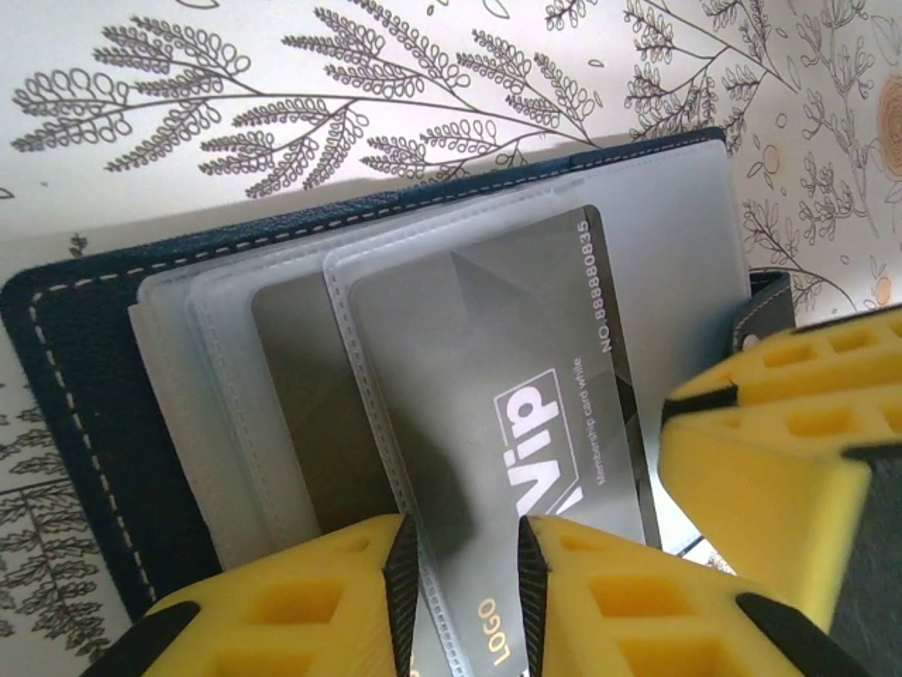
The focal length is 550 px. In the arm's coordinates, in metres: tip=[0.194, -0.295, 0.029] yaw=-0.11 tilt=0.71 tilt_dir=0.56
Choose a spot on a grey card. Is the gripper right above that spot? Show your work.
Grey card: pixel (493, 337)
Where the gripper would land: (447, 529)
Offset right in the image ≈ 0.009 m
Offset up in the image ≈ 0.034 m
Image right, in the arm's axes = (cos(yaw), sin(yaw)) = (cos(-0.11), sin(-0.11)) = (0.994, -0.110)
Image up, in the arm's axes = (-sin(yaw), cos(yaw)) = (0.110, 0.994)
Move = offset right * image right + offset up * image up = 0.009 * (0.994, -0.110) + 0.034 * (0.110, 0.994) = (0.013, 0.033) m
Target = tip + move = (0.194, -0.295) + (0.013, 0.033) = (0.207, -0.262) m
Distance to move = sqrt(0.013^2 + 0.033^2) = 0.035 m
Lined up (within 0.02 m)? 0.035 >= 0.02, so no
